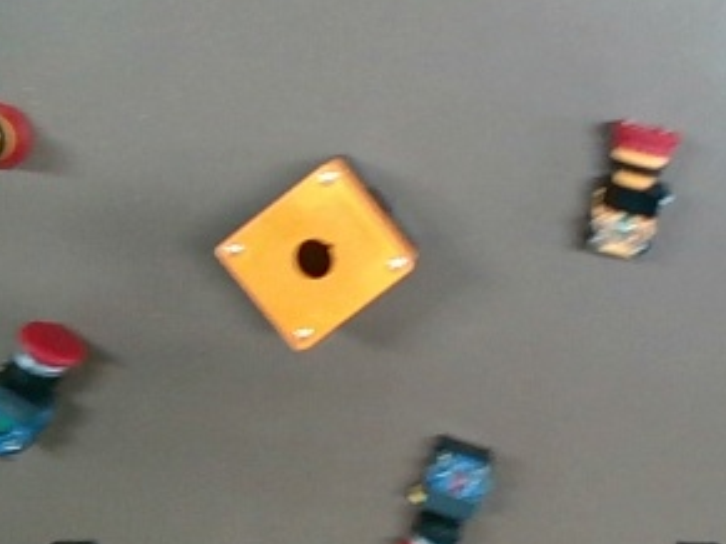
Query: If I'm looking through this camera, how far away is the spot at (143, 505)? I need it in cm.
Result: 63.2 centimeters from the camera.
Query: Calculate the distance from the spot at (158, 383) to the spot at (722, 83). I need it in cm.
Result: My estimate is 38.3 centimeters.
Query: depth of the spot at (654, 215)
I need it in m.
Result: Estimated at 0.528 meters.
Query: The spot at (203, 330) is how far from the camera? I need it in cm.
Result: About 60.3 centimeters.
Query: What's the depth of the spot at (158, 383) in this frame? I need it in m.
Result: 0.613 meters or so.
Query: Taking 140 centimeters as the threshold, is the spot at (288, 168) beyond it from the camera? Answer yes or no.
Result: No.
